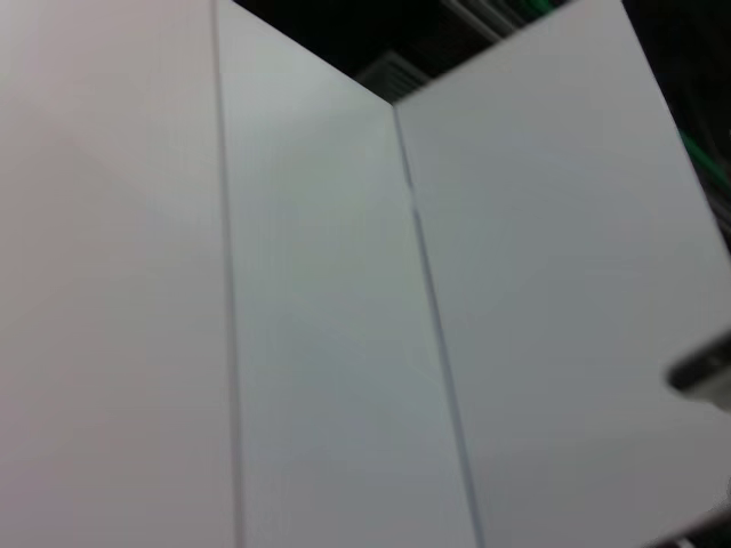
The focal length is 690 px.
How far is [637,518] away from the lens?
804 mm

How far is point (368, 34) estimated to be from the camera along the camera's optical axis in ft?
8.604

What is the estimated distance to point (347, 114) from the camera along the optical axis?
1.085m

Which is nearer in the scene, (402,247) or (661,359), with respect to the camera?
(661,359)

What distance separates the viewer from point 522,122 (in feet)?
3.421

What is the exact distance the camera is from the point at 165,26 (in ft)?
2.777

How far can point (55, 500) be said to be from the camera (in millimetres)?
533

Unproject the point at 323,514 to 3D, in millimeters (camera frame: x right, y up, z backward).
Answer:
(-35, -244, -720)

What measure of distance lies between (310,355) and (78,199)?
0.301m

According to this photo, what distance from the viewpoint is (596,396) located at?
34.10 inches

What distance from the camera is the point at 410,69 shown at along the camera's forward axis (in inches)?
110.67

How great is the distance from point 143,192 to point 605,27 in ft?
2.285

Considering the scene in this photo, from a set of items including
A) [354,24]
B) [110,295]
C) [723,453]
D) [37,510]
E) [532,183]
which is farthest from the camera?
[354,24]

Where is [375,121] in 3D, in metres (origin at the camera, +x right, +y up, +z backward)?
(0.029, 0.257, -1.143)

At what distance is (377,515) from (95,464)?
0.332 m

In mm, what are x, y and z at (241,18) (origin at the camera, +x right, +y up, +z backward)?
(-161, 360, -973)

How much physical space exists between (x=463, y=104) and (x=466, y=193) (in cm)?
16.0

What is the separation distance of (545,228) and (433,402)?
28.6 centimetres

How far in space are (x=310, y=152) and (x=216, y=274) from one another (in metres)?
0.292

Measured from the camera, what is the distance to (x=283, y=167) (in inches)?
35.76

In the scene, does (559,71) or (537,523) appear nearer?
(537,523)

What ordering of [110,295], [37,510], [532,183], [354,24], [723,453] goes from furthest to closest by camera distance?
[354,24] → [532,183] → [723,453] → [110,295] → [37,510]

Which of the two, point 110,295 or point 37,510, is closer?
point 37,510
